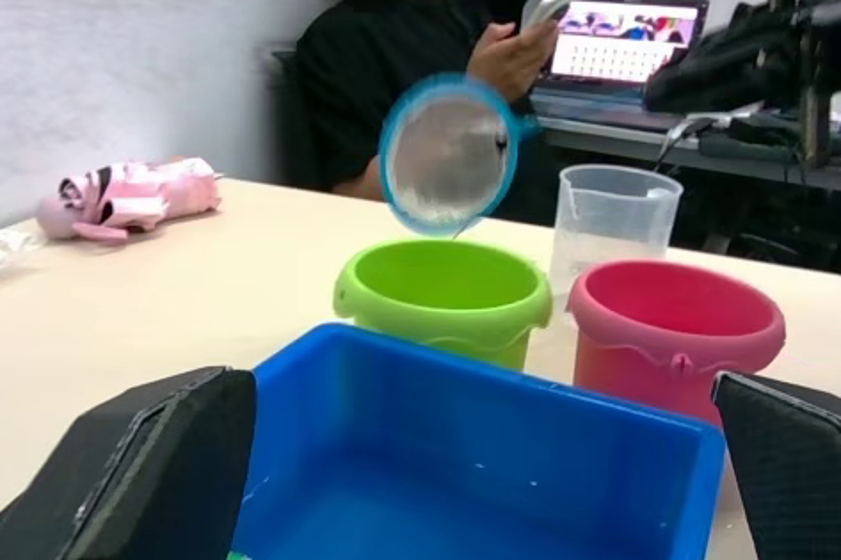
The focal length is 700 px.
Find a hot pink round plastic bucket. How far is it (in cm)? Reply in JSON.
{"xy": [664, 304], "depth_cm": 41.3}
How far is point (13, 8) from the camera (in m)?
0.661
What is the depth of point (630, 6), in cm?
146.5
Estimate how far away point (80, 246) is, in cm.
65.4
